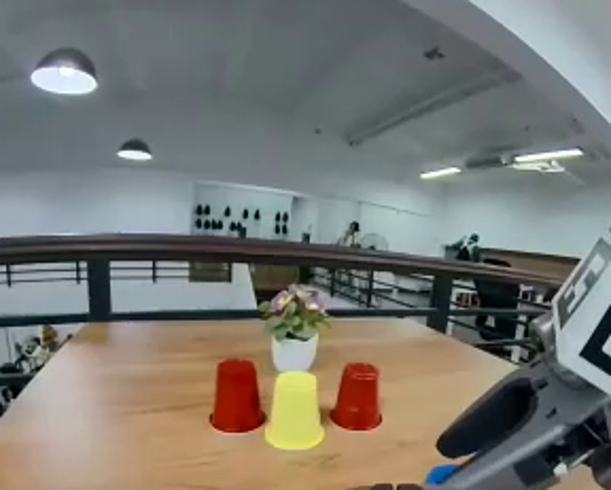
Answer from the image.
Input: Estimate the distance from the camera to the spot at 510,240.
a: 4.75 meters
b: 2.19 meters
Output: a: 4.75 meters
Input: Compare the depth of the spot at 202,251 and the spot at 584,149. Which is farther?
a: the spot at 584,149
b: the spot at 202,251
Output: a: the spot at 584,149
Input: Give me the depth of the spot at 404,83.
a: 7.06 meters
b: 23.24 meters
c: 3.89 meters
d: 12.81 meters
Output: c: 3.89 meters
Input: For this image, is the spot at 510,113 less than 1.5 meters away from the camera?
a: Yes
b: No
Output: b: No
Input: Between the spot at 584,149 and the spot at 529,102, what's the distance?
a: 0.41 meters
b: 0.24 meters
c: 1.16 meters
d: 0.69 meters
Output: c: 1.16 meters
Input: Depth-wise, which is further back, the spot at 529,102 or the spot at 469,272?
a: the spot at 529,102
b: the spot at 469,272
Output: a: the spot at 529,102
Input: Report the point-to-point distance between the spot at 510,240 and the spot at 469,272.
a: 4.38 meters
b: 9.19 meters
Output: a: 4.38 meters
